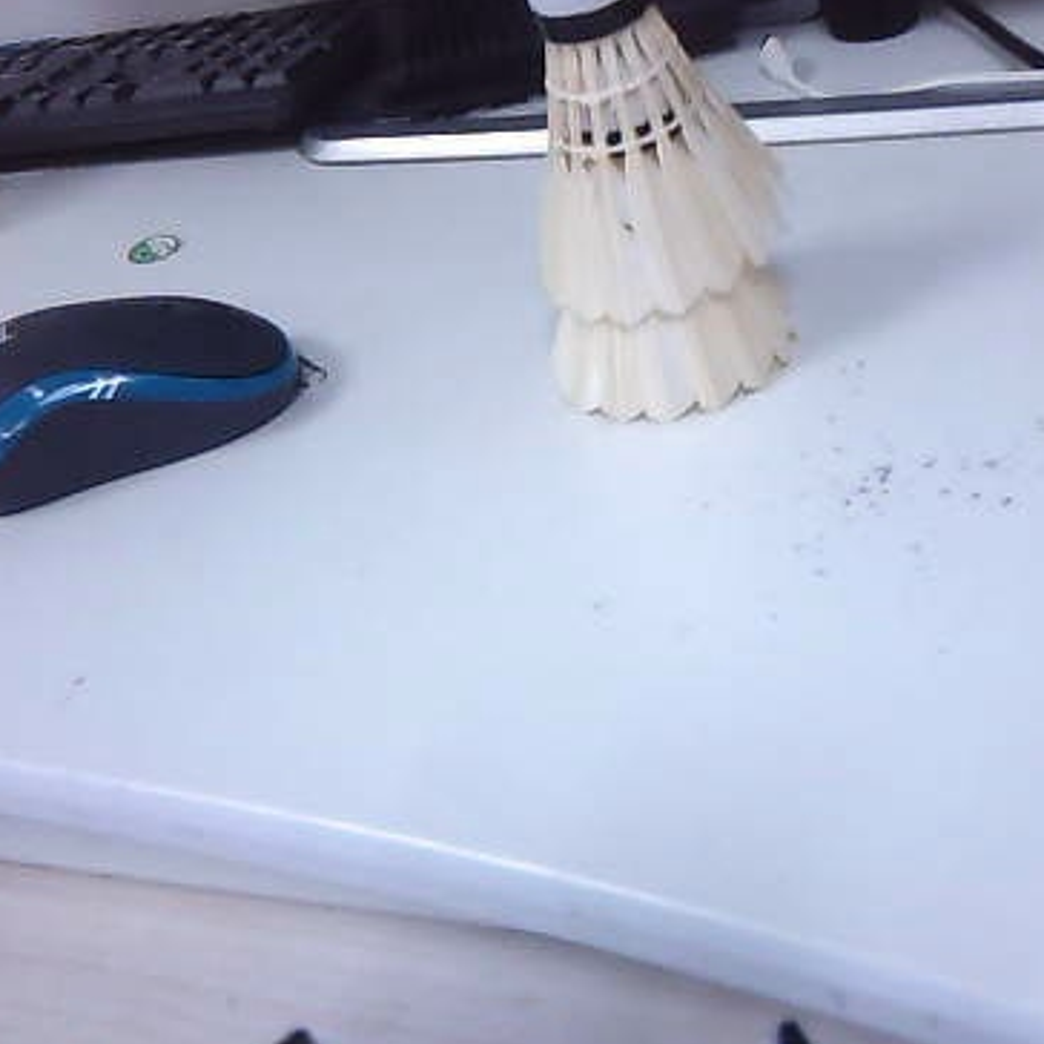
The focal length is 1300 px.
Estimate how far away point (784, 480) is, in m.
0.290
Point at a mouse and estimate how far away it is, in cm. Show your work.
Pixel: (73, 397)
Endpoints: (79, 305), (133, 471)
Span in pixels = sqrt((133 - 79)**2 + (471 - 305)**2) = 175 px
Actual span ~ 4.6 cm
Distance from the camera = focal length * actual span / span in pixels = 1300 * 4.6 / 175 = 34.2 cm
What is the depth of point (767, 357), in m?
0.322
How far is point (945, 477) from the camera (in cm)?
28.0
